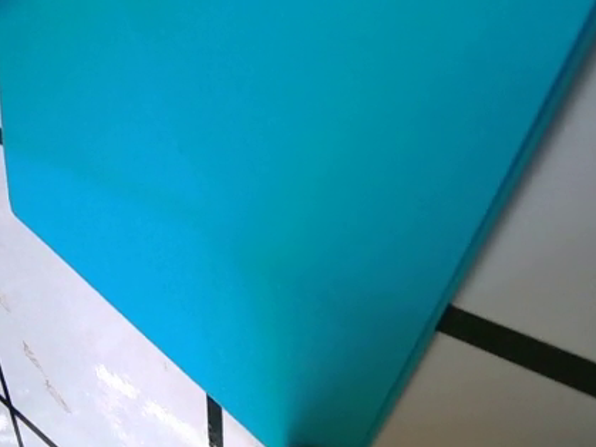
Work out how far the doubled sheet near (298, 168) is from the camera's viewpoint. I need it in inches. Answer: Looks like 2.8 inches.
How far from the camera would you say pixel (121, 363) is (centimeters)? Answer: I'd estimate 11.9 centimeters.
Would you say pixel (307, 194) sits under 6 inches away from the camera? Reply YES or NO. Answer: YES
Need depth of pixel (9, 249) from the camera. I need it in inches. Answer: Maybe 5.4 inches.
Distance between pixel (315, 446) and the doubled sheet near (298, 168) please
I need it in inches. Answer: About 1.8 inches apart.
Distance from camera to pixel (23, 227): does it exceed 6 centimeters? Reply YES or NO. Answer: YES
